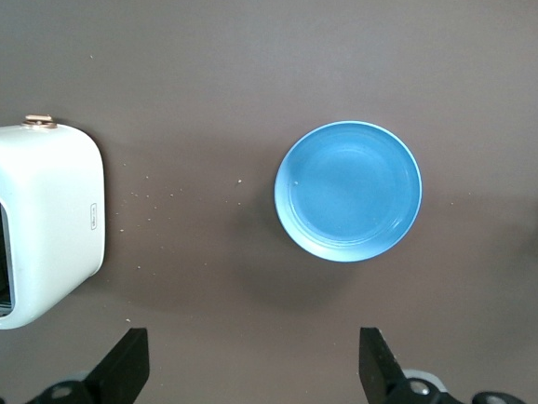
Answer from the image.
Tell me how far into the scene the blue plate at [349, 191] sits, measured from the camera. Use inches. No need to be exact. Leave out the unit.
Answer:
20
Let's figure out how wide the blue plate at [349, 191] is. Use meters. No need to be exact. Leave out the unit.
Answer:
0.20
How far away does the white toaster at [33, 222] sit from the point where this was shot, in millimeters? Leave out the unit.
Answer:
383
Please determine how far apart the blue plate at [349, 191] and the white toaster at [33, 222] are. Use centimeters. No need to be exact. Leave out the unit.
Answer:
39
